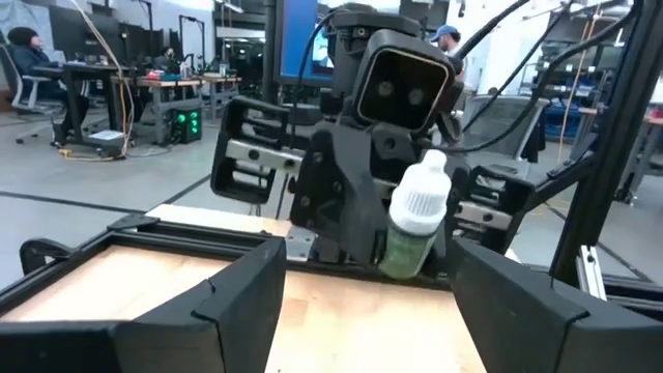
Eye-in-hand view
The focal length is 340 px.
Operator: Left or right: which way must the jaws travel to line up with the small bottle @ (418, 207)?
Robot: right
